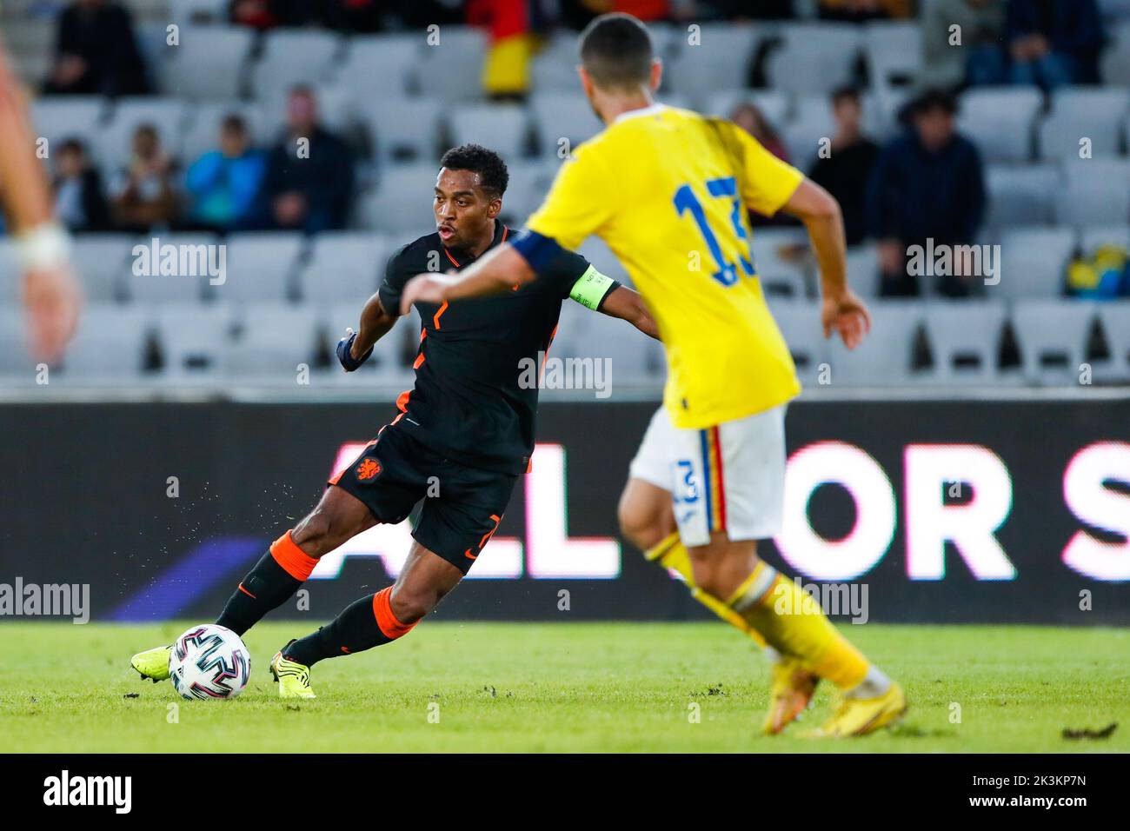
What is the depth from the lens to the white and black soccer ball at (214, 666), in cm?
603.5
